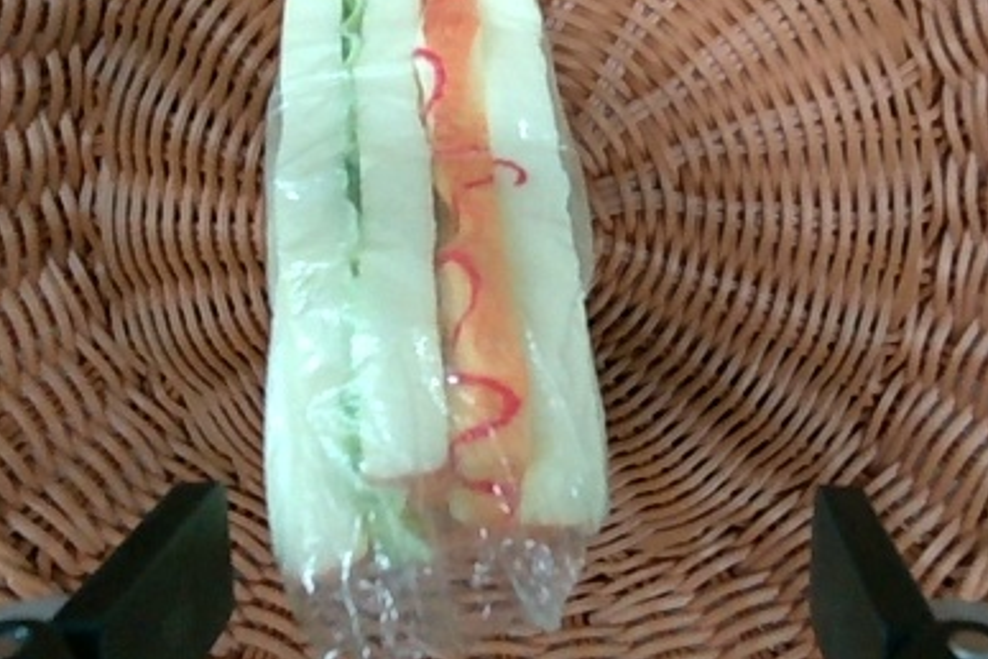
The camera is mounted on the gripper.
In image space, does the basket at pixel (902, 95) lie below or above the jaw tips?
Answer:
above
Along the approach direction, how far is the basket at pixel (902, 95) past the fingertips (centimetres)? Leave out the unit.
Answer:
9.2
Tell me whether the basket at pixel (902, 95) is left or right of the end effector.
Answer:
right
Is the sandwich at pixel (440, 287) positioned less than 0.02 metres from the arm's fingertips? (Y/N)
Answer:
N
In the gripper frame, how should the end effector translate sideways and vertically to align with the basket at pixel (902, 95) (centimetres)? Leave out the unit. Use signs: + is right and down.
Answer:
[8.7, -6.0]
